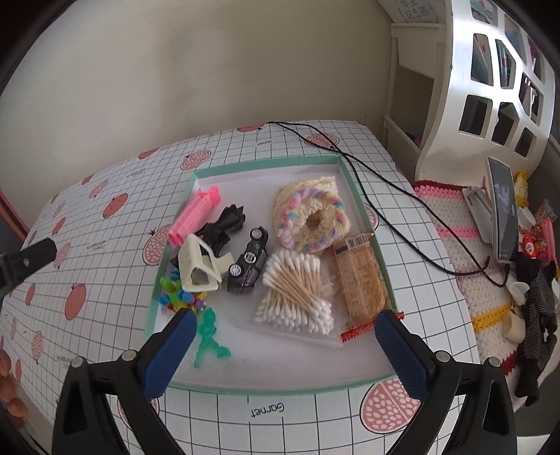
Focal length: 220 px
The 3D distance between the pink hair roller at pixel (194,215) and the shallow teal-rimmed white tray at pixel (266,387) comes to 198 millimeters.
The z-distance from the camera to the crocheted mat at pixel (462,254) is 219 millimeters.
Along the camera's viewing axis, the black toy car at pixel (249,260) is 198 millimeters out.
From the camera's viewpoint, the closer of the shallow teal-rimmed white tray at pixel (266,387) and the black hair clip at pixel (223,223) is the shallow teal-rimmed white tray.
Seen from the camera, the pink hair roller at pixel (194,215) lies at a depth of 235 millimeters.
Measured in 3D, the distance from the crocheted mat at pixel (462,254) to the black toy car at pixel (249,260) is 276 millimeters.
